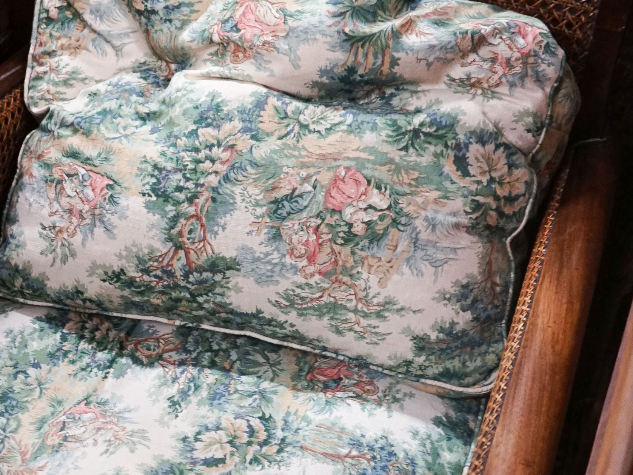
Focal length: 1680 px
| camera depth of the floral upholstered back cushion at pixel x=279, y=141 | 1.53 m |
